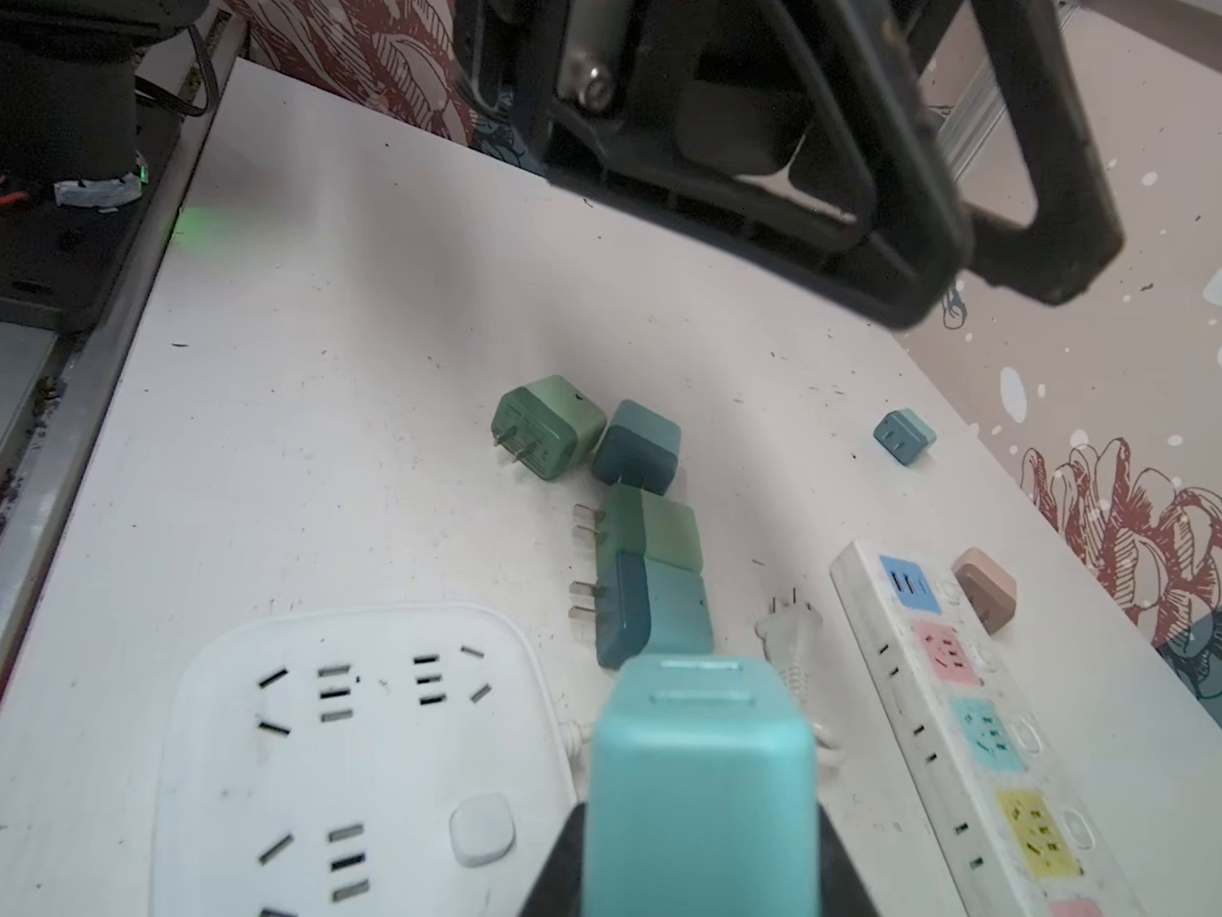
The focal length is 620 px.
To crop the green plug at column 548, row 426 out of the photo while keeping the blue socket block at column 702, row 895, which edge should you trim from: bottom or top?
top
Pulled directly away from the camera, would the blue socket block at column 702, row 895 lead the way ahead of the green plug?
no
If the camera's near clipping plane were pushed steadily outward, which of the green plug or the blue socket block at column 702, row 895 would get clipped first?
the blue socket block
